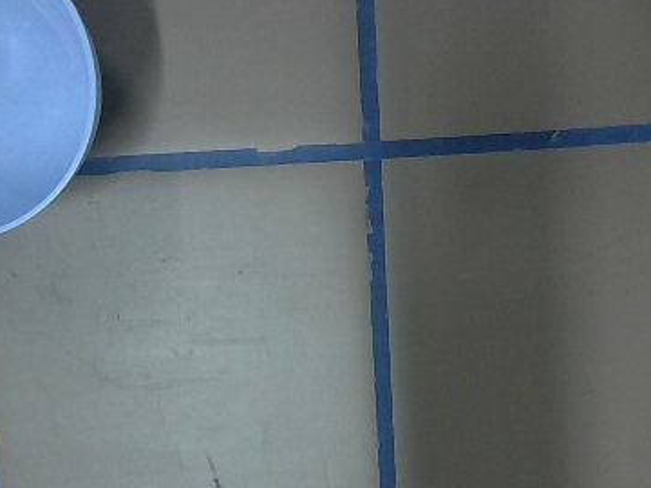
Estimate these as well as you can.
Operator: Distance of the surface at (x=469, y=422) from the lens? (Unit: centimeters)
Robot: 49.1 cm.
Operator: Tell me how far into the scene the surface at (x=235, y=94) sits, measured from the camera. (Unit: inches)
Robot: 18.4 in.
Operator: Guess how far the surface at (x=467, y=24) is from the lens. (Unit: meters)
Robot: 0.460 m.
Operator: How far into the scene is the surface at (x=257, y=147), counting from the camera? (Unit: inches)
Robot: 18.6 in.
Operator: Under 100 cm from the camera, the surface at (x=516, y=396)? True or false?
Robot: True.
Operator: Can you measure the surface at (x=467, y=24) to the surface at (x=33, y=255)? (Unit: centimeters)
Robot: 27.5 cm.
